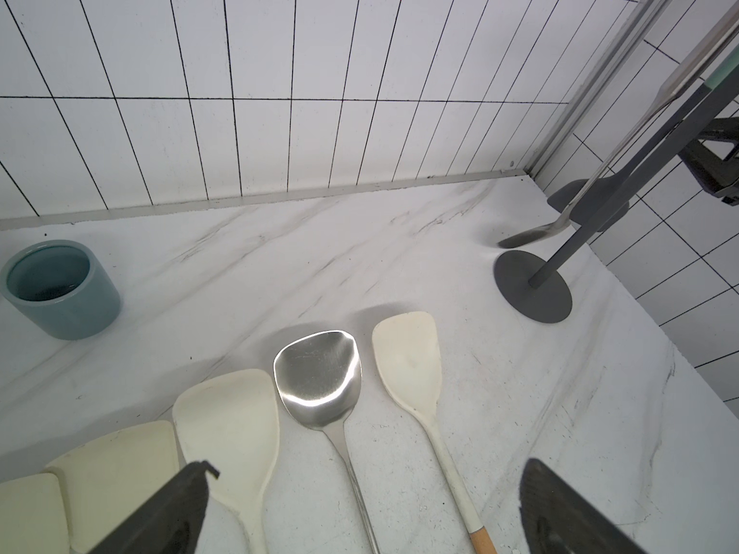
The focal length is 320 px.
1. Is the blue cup sitting left or right of the fingertips?
Should be left.
2. What's the depth to the blue cup?
Close to 343 mm.
